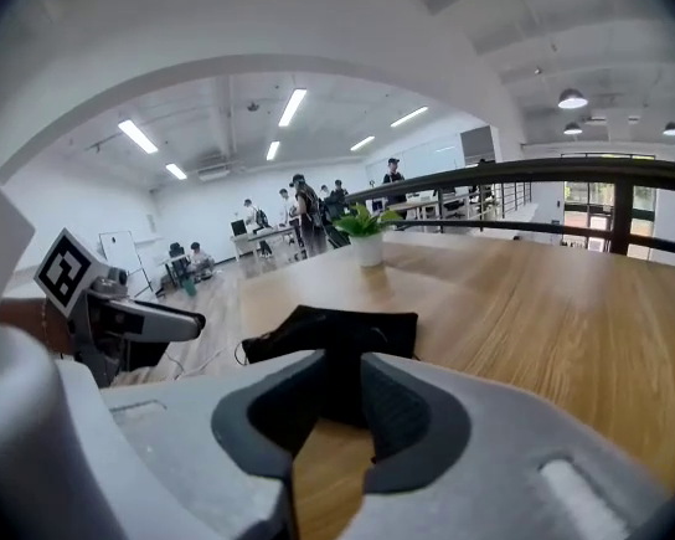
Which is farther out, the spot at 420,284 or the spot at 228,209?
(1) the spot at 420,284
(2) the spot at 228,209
2
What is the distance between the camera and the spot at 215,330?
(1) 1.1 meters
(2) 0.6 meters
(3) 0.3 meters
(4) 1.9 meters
4
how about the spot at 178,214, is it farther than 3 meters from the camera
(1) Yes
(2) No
1
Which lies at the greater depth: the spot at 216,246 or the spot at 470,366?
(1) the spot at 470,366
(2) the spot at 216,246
2
